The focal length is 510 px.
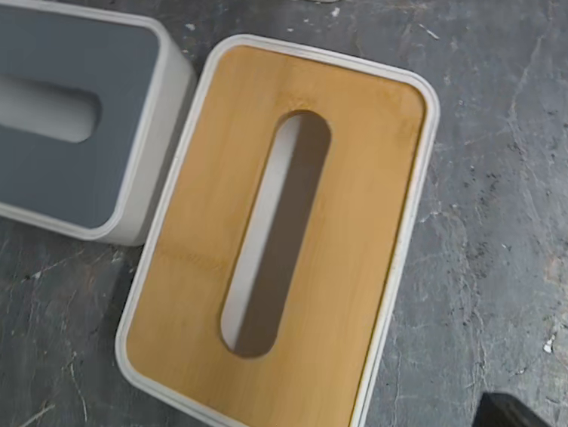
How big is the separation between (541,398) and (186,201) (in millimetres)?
202

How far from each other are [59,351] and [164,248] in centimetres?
12.2

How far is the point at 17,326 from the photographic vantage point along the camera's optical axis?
1.074 feet

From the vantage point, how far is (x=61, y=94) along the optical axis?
28.3cm

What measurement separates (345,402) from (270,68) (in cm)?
15.4

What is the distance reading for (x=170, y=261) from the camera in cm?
25.7

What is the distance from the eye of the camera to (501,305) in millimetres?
291

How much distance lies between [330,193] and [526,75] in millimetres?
143

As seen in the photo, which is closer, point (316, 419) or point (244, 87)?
point (316, 419)

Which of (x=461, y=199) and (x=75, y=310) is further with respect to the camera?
(x=75, y=310)

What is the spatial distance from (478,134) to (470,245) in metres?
0.059

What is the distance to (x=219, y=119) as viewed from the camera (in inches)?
10.34

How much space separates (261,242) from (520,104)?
169 millimetres

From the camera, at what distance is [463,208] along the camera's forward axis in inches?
11.73

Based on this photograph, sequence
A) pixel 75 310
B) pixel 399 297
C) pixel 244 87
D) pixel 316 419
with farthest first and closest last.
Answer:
pixel 75 310 → pixel 399 297 → pixel 244 87 → pixel 316 419

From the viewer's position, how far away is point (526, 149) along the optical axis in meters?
0.297

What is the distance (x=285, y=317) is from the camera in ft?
0.810

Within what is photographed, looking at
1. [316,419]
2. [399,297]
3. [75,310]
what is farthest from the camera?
[75,310]

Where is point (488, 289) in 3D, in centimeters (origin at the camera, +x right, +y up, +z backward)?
(10.7, -3.5, -29.3)

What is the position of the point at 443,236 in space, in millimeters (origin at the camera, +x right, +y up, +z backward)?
(87, -9, -298)

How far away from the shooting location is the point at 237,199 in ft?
0.842

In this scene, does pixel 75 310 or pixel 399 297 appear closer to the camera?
pixel 399 297

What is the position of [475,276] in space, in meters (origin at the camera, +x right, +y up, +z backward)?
(0.101, -0.029, -0.294)
